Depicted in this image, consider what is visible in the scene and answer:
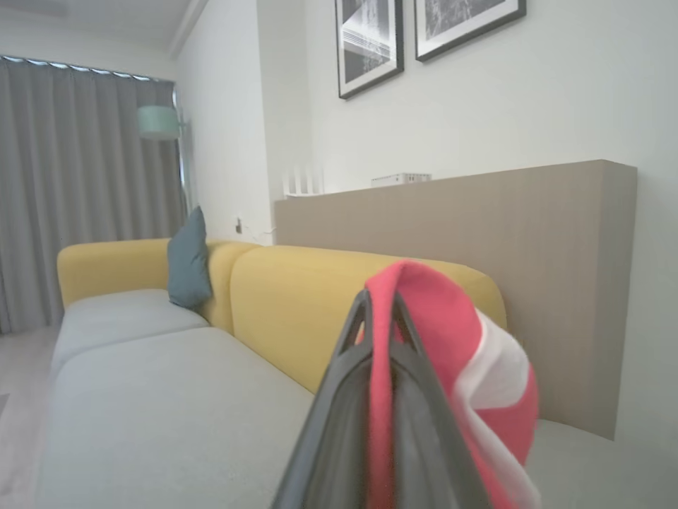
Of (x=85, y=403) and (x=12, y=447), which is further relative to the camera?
(x=12, y=447)

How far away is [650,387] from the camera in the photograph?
752 millimetres

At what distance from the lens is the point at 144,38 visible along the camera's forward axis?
10.483ft

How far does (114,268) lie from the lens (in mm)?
2420

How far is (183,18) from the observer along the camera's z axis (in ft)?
9.116

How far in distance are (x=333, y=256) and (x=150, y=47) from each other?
11.053 feet

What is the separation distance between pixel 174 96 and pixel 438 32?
117.31 inches

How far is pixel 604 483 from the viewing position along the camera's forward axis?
1.490 ft

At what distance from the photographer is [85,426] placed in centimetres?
76.6

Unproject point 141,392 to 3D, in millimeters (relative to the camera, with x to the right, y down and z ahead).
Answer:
(-497, 349, 901)

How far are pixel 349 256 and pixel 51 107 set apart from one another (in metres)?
3.216

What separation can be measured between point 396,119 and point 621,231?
3.218 ft

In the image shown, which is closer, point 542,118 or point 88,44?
point 542,118

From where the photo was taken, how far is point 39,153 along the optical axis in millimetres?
2877

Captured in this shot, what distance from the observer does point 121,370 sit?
104.6cm

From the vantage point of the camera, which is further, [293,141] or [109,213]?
[109,213]

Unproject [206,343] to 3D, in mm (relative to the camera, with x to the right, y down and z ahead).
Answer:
(-471, 322, 1277)
